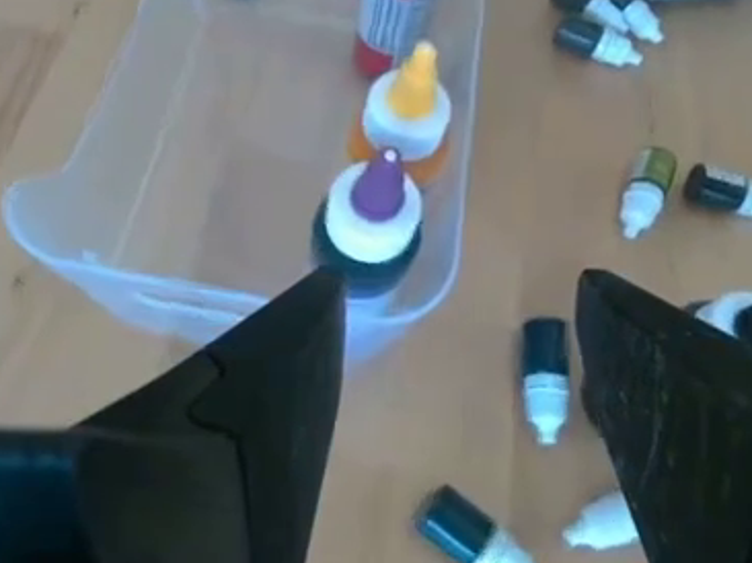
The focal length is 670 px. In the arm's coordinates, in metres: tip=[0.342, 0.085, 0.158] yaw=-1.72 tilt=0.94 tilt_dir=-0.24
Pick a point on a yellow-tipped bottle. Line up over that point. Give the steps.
Yellow-tipped bottle: at (403, 124)
Spot straight below the gripper: (366, 489)
Gap right in the image ≈ -0.001 m
Gap up in the image ≈ 0.090 m
Image right, in the arm's axes = (cos(yaw), sin(yaw)) = (cos(-1.72), sin(-1.72)) = (-0.149, -0.989)
Image up, in the arm's axes = (-sin(yaw), cos(yaw)) = (0.989, -0.149)
Move = gap right · image right + gap up · image up = -0.001 · (-0.149, -0.989) + 0.090 · (0.989, -0.149) = (0.089, -0.012) m
New position = tip + move = (0.342, 0.085) + (0.089, -0.012) = (0.431, 0.073) m
Distance to move = √(0.089² + (-0.012)²) = 0.090 m
Already lined up (within 0.02 m)? 0.090 ≥ 0.02, so no
